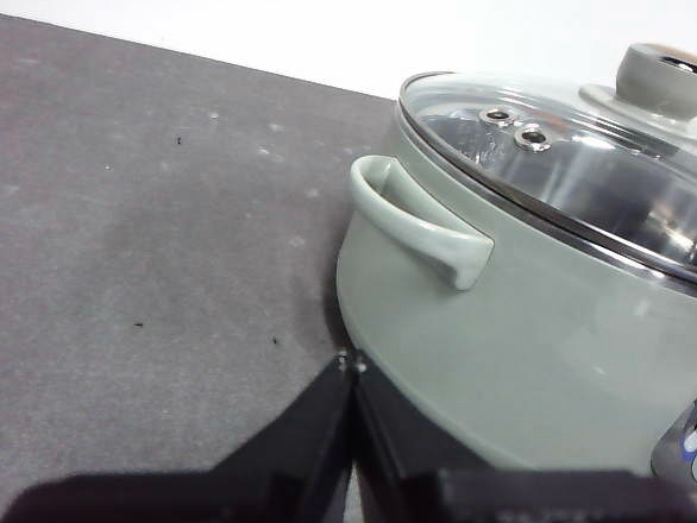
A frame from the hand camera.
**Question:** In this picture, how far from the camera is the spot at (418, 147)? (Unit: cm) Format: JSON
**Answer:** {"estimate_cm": 23.9}

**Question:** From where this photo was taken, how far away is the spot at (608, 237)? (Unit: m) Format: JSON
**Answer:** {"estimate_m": 0.189}

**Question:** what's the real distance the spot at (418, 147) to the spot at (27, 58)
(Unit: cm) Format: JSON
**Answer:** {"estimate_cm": 49.0}

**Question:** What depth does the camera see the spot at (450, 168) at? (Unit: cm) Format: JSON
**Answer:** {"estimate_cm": 22.1}

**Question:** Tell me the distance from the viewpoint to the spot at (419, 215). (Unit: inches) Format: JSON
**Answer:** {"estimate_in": 8.9}

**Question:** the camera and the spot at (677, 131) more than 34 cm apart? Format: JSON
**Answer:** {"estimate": false}

